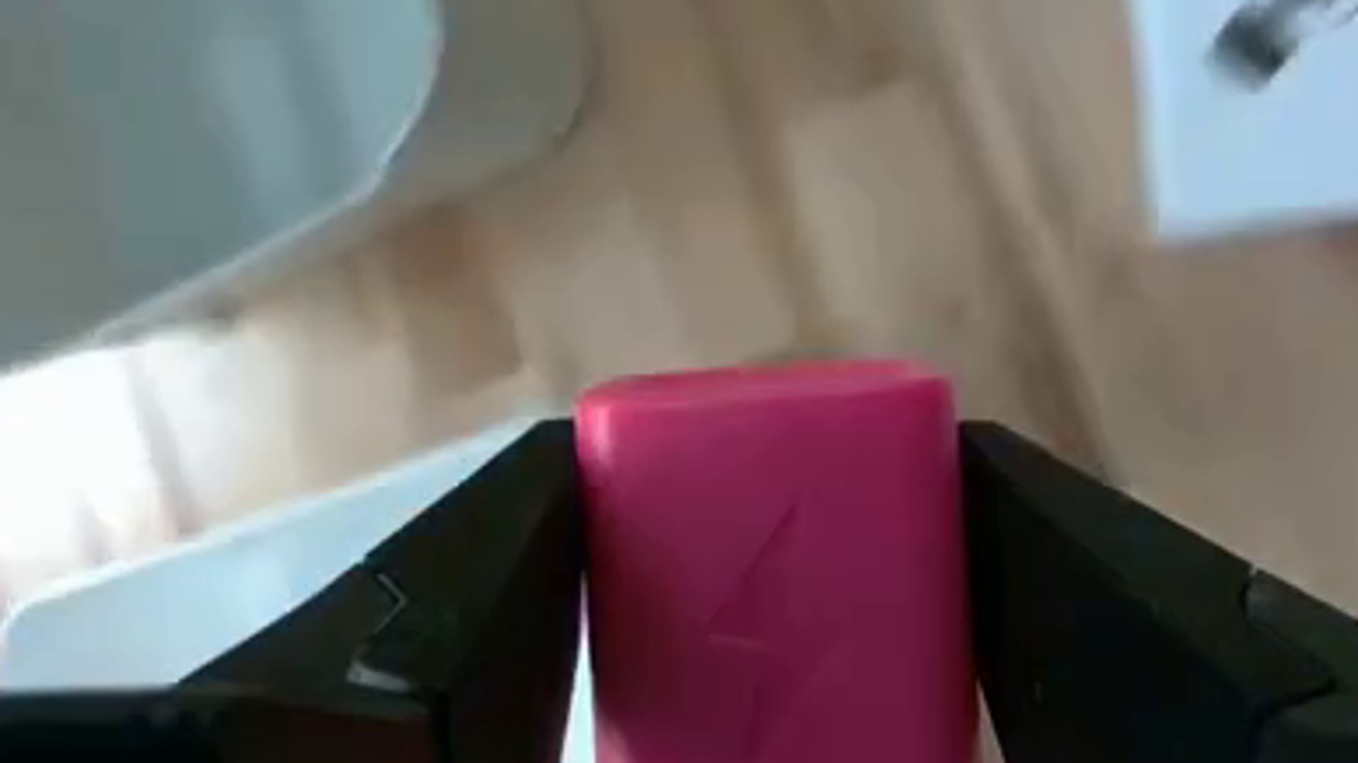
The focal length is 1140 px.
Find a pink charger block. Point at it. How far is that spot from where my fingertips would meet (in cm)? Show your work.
Where the fingertips would meet: at (796, 483), depth ≈ 11.0 cm
Pink charger block: at (768, 600), depth ≈ 9.2 cm
Ahead = object depth - fingertip depth = 9.2 - 11.0 = -1.8 cm
Right of the fingertips ≈ -0.4 cm
Down from the fingertips ≈ 0.7 cm
Total distance = √(ahead² + right² + down²) = √((-1.8)² + (-0.4)² + 0.7²) = 2.0 cm
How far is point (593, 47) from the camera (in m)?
0.293
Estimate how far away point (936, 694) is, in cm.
9.2
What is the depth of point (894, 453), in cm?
9.1
